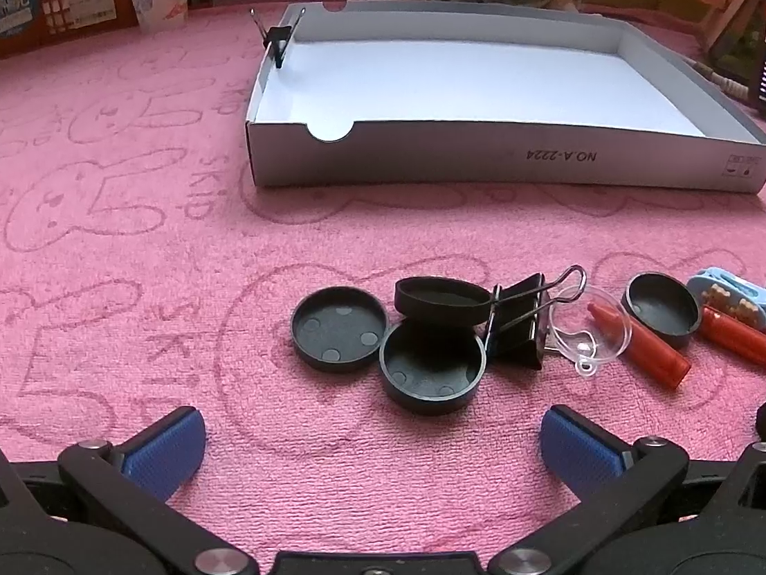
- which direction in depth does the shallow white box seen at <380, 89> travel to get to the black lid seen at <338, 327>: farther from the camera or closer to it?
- closer
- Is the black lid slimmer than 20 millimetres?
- no
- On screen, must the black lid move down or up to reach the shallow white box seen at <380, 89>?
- up
